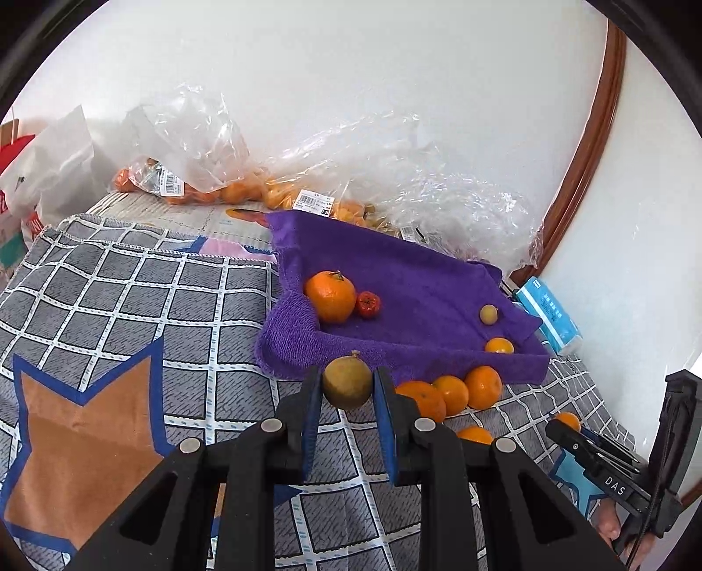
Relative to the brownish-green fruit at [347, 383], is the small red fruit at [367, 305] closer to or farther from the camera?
farther
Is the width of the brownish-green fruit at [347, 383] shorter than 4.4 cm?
Yes.
